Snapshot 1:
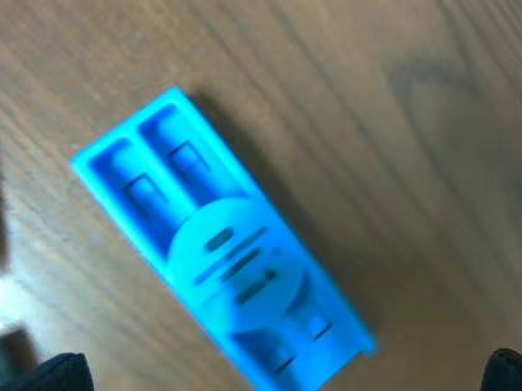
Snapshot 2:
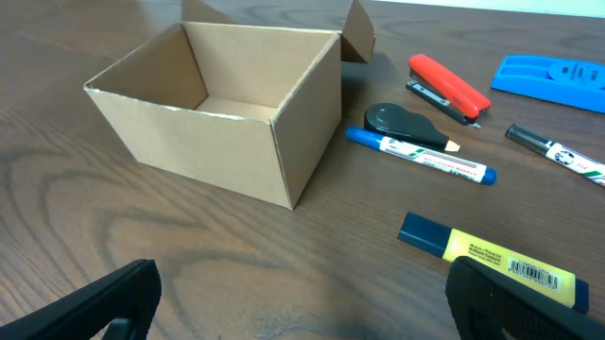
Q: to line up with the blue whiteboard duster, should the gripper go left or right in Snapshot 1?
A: Left.
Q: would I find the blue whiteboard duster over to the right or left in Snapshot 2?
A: Right.
